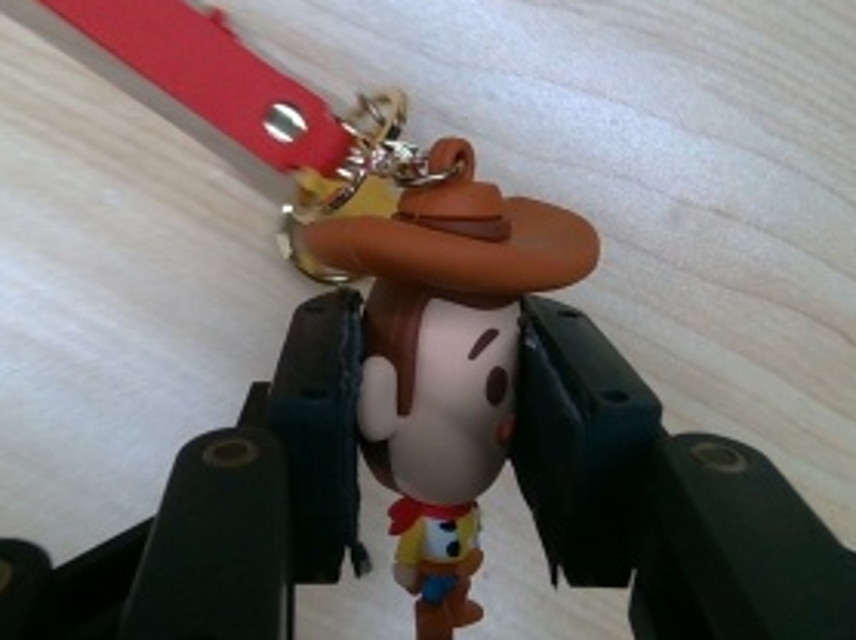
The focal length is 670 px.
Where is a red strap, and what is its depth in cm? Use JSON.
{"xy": [177, 41], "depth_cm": 13.5}
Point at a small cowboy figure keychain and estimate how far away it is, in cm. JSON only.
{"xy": [475, 247], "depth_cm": 8.6}
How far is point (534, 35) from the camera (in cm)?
14.7
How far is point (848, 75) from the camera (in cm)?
15.5
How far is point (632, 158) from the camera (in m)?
0.152
